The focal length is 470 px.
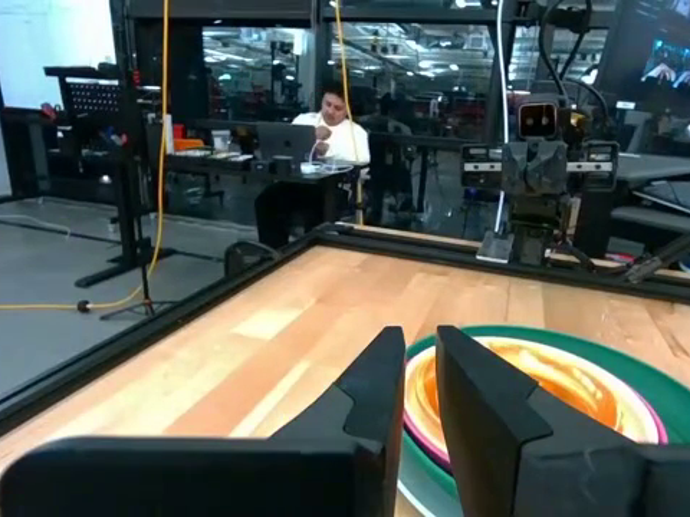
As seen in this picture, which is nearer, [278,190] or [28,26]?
[278,190]

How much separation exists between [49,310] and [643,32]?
249.4cm

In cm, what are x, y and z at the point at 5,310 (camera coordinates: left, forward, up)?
(156.4, 222.3, -24.3)

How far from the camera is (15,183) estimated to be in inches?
149.29

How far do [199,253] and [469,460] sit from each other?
126.41 inches

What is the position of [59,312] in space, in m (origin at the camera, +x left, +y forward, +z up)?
(1.333, 2.248, -0.253)

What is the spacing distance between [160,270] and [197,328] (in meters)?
2.482

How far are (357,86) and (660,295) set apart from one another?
317.2 centimetres

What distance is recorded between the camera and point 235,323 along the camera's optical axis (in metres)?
0.527

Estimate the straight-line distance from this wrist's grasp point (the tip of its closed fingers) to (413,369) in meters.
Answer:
0.285

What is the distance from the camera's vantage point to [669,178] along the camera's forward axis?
1.114m

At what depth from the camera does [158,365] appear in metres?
0.441

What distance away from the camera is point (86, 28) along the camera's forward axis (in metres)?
3.346

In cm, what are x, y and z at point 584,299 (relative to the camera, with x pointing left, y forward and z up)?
(-34.5, 64.8, -5.9)

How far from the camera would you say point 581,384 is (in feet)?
1.198

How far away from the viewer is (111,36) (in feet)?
10.944

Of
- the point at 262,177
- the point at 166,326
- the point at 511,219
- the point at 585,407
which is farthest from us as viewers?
the point at 262,177

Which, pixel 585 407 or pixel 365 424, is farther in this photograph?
pixel 585 407

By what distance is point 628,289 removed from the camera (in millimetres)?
669

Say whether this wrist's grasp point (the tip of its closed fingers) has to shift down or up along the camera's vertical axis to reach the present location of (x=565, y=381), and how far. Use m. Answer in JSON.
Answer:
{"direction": "down", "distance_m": 0.081}

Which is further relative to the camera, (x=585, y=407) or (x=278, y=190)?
(x=278, y=190)

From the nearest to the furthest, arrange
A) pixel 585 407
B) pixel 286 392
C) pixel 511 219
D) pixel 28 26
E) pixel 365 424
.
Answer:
pixel 365 424
pixel 585 407
pixel 286 392
pixel 511 219
pixel 28 26

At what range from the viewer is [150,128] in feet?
7.136

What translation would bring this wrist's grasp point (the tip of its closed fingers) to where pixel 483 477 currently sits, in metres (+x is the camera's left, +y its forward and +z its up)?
(-0.005, -0.038, -0.014)

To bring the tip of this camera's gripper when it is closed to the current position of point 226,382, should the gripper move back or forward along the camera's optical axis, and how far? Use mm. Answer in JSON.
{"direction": "forward", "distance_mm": 312}

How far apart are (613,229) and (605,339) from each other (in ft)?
1.825

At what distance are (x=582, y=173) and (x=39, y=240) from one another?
3.479 meters
